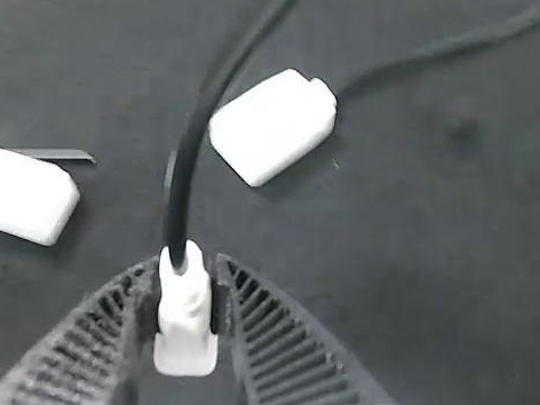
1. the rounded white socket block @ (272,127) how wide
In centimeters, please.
approx. 3.7 centimeters
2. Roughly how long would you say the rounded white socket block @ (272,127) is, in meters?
approx. 0.056 meters
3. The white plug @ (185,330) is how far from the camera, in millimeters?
approx. 121 millimeters
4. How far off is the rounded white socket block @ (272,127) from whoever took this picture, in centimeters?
approx. 22.1 centimeters
